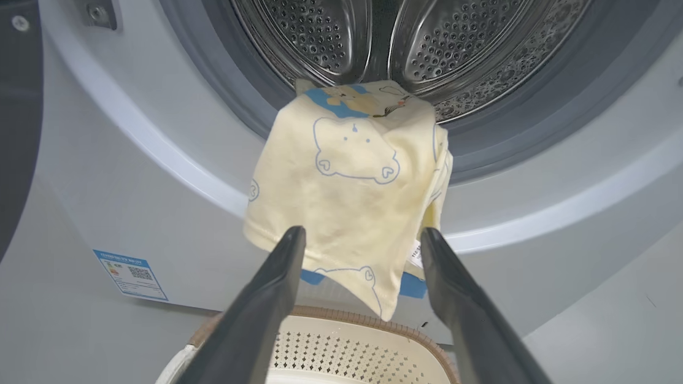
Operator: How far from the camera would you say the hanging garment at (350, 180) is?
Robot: Looking through the camera, the hanging garment at (350, 180) is about 0.224 metres away.
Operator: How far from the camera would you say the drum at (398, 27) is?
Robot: Looking through the camera, the drum at (398, 27) is about 0.506 metres away.
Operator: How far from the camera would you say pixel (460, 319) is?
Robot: Looking through the camera, pixel (460, 319) is about 0.071 metres away.
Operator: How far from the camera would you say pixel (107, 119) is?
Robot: Looking through the camera, pixel (107, 119) is about 0.228 metres away.
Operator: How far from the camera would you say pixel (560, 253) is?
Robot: Looking through the camera, pixel (560, 253) is about 0.279 metres away.
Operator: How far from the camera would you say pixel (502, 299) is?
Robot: Looking through the camera, pixel (502, 299) is about 0.343 metres away.
